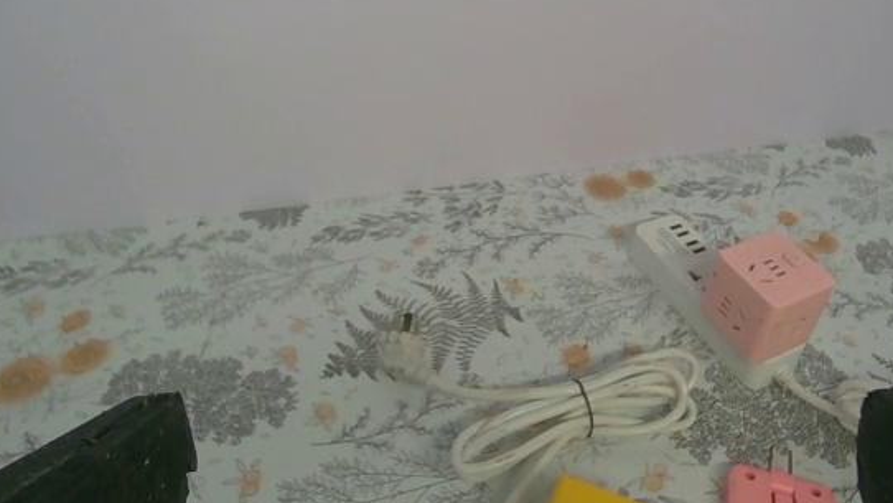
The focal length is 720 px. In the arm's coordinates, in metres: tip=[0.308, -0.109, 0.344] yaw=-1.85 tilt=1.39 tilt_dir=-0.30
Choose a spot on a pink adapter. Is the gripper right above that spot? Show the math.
Pink adapter: pixel (771, 287)
Spot straight below the gripper: below the image
Offset right in the image: about 0.188 m
Offset up in the image: about 0.283 m
Image right, in the arm's axes = (cos(yaw), sin(yaw)) = (cos(-1.85), sin(-1.85)) = (-0.276, -0.961)
Image up, in the arm's axes = (-sin(yaw), cos(yaw)) = (0.961, -0.276)
Move = offset right * image right + offset up * image up = 0.188 * (-0.276, -0.961) + 0.283 * (0.961, -0.276) = (0.220, -0.259) m
Target = tip + move = (0.308, -0.109) + (0.220, -0.259) = (0.528, -0.368) m
Length of the move = sqrt(0.220^2 + (-0.259)^2) = 0.340 m
Lined up (within 0.02 m)? 0.340 >= 0.02, so no
